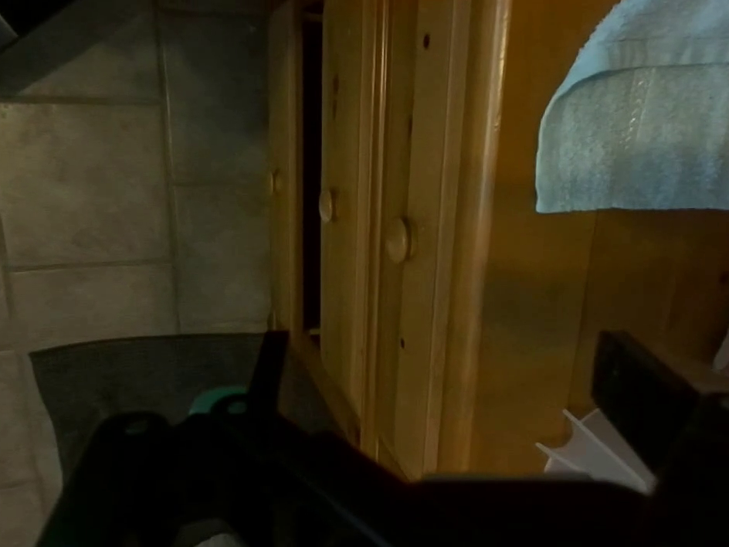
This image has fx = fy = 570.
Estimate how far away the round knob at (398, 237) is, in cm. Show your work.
Actual span ≈ 4.3 cm
Endpoints: (398, 218), (398, 263)
Apparent span = 263 - 218 = 45 px
Distance = focal length · actual span / apparent span = 570 · 4.3 / 45 = 54.5 cm
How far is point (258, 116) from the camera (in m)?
1.141
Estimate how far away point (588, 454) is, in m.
0.408
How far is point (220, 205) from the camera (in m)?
1.175
